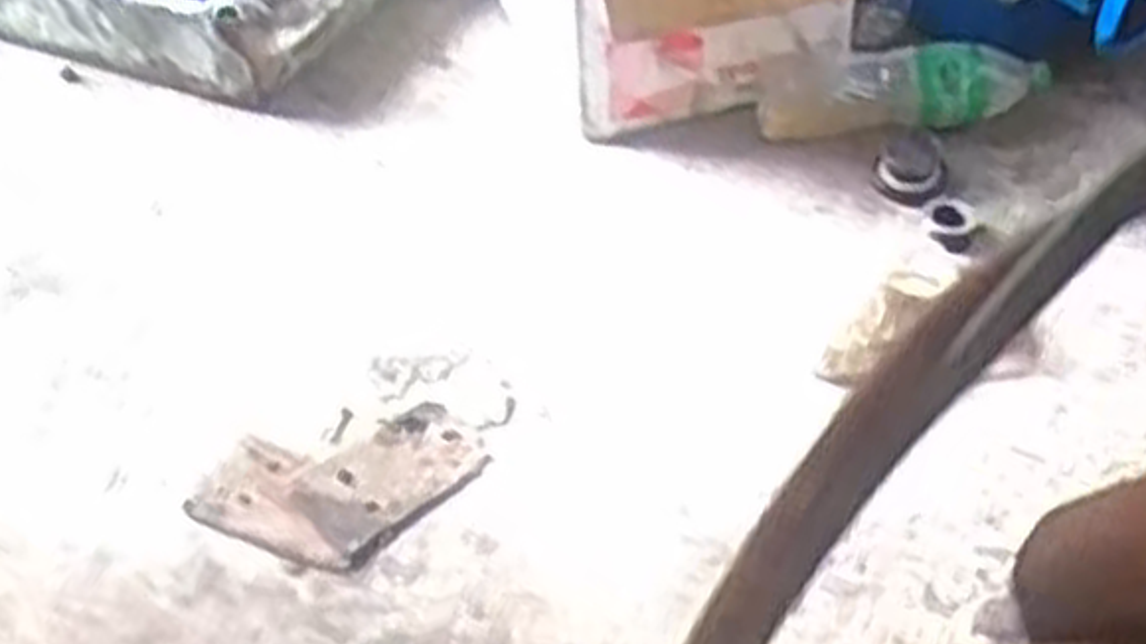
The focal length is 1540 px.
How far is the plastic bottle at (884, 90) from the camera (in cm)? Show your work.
Edges: (756, 102), (1049, 77)
Physical size ≈ 27.0 cm
Apparent size = √((1049 − 756)² + (102 − 77)²) = 294 px
Depth = focal length × physical size ÷ apparent size = 1540 × 27.0 ÷ 294 = 141.4 cm
